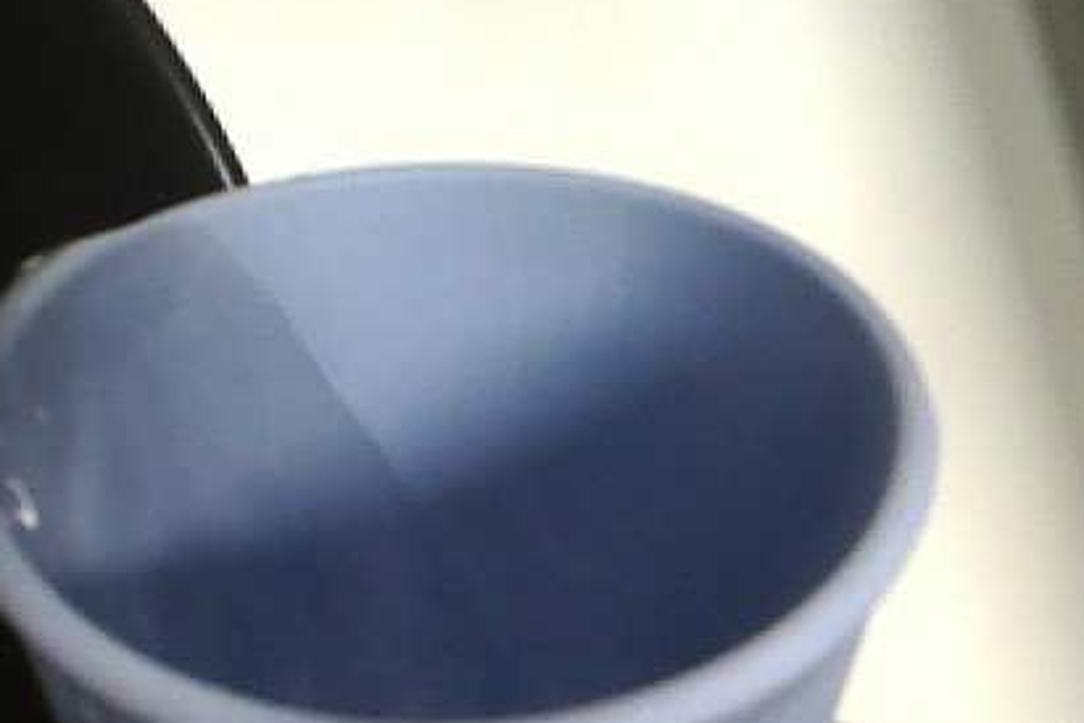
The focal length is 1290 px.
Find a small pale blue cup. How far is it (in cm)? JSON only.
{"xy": [439, 523], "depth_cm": 17.7}
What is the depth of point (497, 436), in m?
0.17
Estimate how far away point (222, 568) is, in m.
0.16
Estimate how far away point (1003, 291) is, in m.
0.35
